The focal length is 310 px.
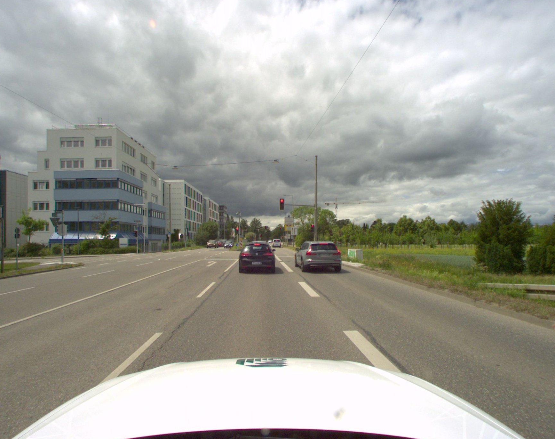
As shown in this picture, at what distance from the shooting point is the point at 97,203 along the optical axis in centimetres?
5122

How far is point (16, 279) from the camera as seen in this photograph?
508 inches

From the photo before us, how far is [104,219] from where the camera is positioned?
50.9 meters

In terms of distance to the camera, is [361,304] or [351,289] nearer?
[361,304]

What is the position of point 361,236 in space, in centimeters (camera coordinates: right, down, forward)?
(1875, 388, 7144)

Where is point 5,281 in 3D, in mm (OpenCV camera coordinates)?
(-11559, 2581, 12253)

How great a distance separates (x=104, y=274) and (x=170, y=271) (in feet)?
9.94

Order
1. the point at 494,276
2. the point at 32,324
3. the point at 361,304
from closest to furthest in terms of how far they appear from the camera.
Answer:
1. the point at 32,324
2. the point at 361,304
3. the point at 494,276

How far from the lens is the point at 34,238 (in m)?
51.3

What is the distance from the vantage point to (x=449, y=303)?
736cm

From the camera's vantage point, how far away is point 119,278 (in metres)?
12.5

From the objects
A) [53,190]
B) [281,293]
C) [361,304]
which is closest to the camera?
[361,304]

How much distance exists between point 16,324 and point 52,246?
44324 millimetres

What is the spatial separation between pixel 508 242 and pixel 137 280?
23551 mm

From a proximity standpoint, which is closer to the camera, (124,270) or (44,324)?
(44,324)

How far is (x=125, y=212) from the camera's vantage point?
53811mm

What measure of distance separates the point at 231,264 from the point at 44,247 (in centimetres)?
3950

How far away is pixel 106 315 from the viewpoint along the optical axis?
6.08 m

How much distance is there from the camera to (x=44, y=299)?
26.2 ft

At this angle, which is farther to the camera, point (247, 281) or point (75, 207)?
point (75, 207)

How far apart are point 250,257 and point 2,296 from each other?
8.79m

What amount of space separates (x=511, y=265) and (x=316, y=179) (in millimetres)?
19629

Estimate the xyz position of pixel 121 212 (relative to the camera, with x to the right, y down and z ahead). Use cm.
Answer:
(-2717, -122, 5205)
